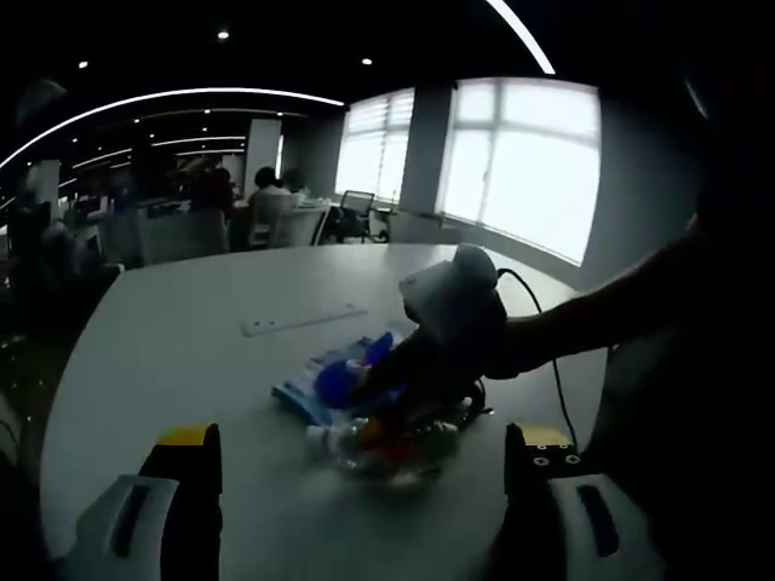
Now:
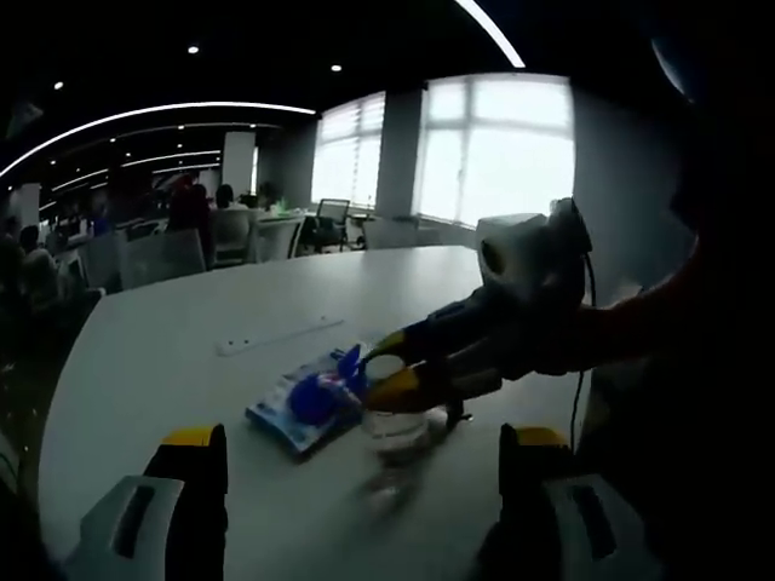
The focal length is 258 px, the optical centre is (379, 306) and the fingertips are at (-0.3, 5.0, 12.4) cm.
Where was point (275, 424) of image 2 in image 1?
[302, 404]
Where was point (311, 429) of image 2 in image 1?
[337, 412]
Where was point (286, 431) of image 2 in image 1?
[312, 413]
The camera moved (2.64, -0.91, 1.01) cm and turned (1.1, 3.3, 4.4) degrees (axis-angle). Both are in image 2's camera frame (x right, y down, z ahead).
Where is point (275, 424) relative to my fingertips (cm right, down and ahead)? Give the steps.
Same point in image 1: (302, 404)
Lens distortion: too large to triangulate
Depth by eye ≈ 30.8 cm
Right of the camera ≈ -14.2 cm
Down from the camera ≈ 16.2 cm
Offset = (right, down, depth) - fingertips = (-14.2, 16.2, 30.8) - (-0.3, 5.0, 12.4) = (-13.9, 11.2, 18.4) cm
If I closed now, would that point be between the fingertips? no
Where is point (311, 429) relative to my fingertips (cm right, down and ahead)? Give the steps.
Same point in image 1: (337, 412)
Lens distortion: too large to triangulate
Depth by eye ≈ 31.1 cm
Right of the camera ≈ -9.0 cm
Down from the camera ≈ 16.5 cm
Offset = (right, down, depth) - fingertips = (-9.0, 16.5, 31.1) - (-0.3, 5.0, 12.4) = (-8.7, 11.5, 18.7) cm
If I closed now, would that point be between the fingertips? no
